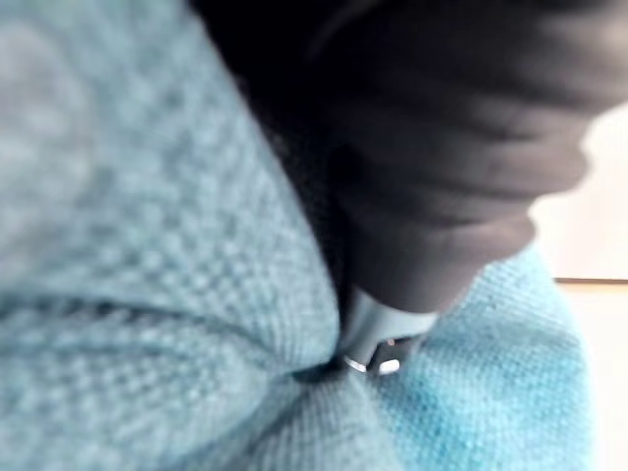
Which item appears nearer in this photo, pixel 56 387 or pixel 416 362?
pixel 56 387

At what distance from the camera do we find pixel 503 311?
9.3 centimetres

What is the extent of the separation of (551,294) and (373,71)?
3.67 inches

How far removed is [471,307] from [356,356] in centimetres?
4.0

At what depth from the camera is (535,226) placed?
0.064 metres

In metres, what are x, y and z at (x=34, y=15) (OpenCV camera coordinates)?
(-0.037, -0.029, 0.037)

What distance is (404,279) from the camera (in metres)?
0.064

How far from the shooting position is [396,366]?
0.087 meters

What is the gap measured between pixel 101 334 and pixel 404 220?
1.96 inches

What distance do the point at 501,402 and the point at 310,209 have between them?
76 millimetres

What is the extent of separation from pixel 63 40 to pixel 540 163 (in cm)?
7.1

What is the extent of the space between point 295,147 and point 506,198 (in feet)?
0.145

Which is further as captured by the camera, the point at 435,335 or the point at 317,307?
the point at 435,335

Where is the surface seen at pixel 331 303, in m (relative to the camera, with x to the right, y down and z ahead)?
(0.002, 0.014, 0.070)

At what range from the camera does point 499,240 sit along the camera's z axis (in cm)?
5.6

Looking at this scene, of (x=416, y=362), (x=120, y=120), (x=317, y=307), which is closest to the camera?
(x=120, y=120)

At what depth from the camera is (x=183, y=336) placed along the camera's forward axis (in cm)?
4.5

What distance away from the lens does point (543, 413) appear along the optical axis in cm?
8.3

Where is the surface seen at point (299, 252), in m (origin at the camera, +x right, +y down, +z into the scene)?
(-0.005, 0.002, 0.060)

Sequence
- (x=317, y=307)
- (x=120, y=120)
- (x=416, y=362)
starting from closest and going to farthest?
1. (x=120, y=120)
2. (x=317, y=307)
3. (x=416, y=362)

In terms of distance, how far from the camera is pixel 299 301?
62mm

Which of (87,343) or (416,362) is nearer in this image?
(87,343)

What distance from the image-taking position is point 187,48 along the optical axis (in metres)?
0.037
